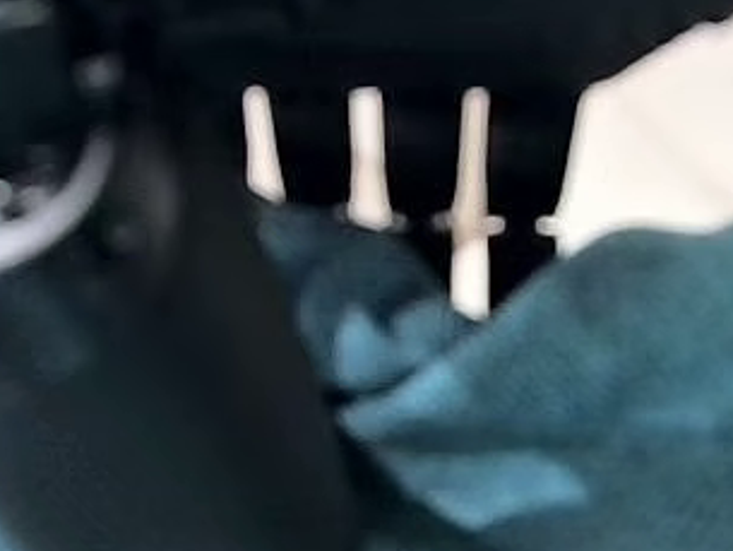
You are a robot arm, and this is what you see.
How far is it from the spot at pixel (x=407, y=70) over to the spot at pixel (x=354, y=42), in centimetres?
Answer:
0.8 cm
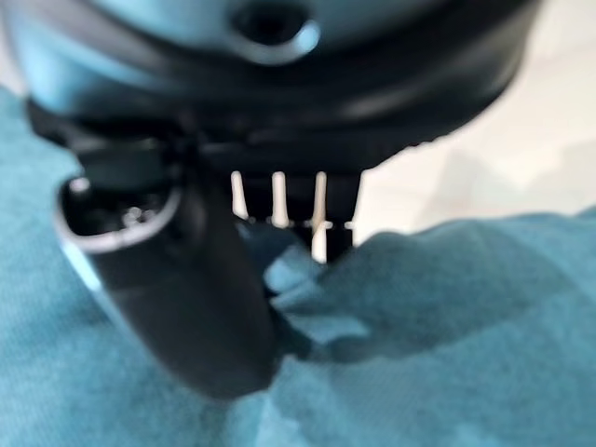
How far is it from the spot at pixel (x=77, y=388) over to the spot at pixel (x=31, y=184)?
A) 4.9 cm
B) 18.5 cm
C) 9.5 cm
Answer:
C
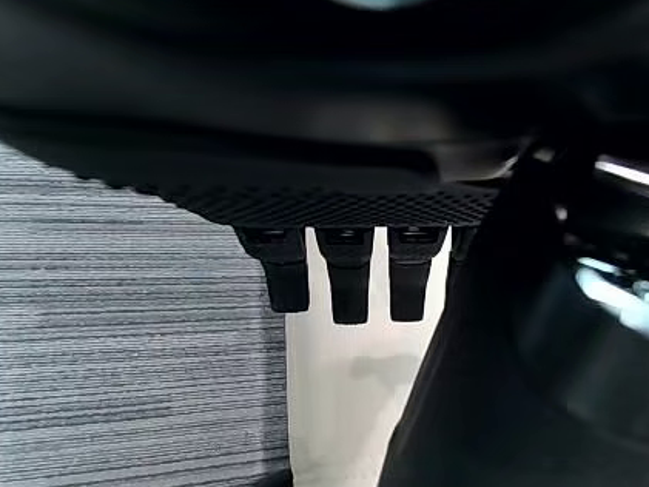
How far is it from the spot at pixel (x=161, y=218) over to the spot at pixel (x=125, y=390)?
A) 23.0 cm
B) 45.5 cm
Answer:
A
